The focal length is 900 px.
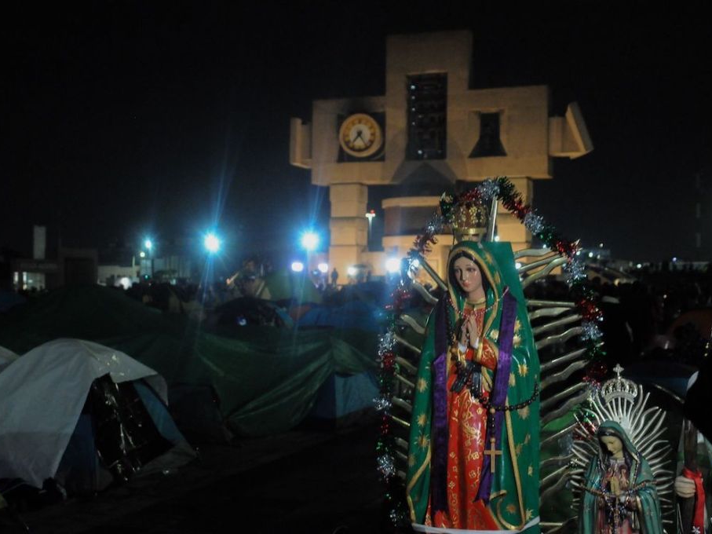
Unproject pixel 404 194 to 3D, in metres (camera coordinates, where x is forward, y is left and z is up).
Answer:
(39.66, -2.13, 3.18)

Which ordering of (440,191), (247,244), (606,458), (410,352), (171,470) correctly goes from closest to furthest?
1. (606,458)
2. (410,352)
3. (171,470)
4. (440,191)
5. (247,244)

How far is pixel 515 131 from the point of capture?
123 ft

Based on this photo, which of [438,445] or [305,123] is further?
[305,123]

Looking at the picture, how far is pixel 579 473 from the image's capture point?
665 cm

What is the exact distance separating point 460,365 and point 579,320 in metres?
1.55

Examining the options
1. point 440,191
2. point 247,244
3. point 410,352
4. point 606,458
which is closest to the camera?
point 606,458

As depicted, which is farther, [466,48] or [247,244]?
[247,244]

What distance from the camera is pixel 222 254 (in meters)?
64.1

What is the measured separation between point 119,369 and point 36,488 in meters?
1.68

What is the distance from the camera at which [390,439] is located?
286 inches

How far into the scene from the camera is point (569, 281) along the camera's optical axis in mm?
7166

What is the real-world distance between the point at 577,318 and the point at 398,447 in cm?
173

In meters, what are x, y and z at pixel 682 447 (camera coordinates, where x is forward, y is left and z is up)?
(5.58, -2.01, -1.11)

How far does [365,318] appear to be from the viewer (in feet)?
69.9

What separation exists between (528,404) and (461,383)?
46 centimetres

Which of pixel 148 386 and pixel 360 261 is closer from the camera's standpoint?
pixel 148 386

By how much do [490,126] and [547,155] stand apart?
127 inches

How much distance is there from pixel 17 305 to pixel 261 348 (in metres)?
4.53

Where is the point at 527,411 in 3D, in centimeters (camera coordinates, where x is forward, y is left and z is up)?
(607, -115, -96)

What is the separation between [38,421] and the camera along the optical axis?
9.42 m

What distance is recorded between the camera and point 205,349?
1325 centimetres

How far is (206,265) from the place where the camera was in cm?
4247
